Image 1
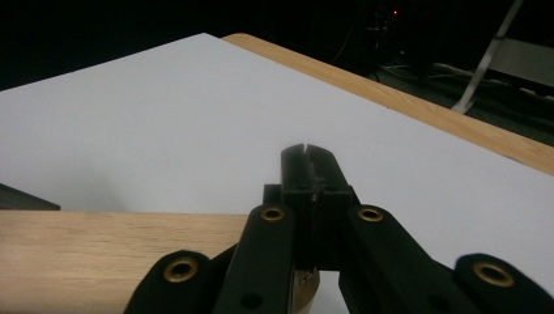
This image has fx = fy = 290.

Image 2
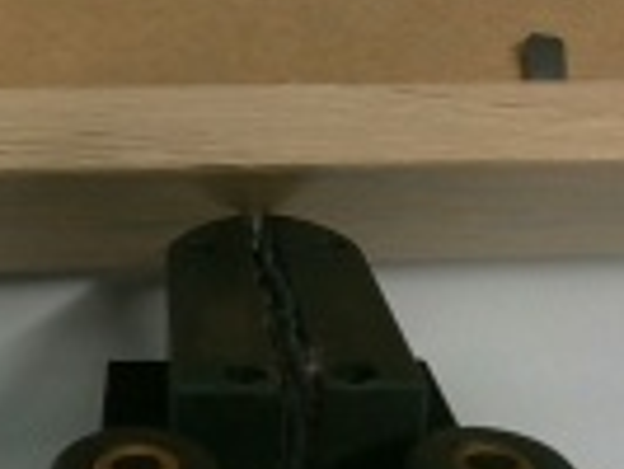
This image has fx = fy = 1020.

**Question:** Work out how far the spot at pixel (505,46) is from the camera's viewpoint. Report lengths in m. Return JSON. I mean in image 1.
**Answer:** {"value_m": 1.324}

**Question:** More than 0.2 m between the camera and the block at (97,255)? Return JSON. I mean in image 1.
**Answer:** {"value": false}

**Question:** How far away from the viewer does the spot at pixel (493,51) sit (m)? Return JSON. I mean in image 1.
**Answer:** {"value_m": 1.328}

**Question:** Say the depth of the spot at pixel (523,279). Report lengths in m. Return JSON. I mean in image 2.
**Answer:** {"value_m": 0.129}

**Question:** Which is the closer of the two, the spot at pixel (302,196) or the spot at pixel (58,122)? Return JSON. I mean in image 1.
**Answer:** {"value": "spot at pixel (302,196)"}

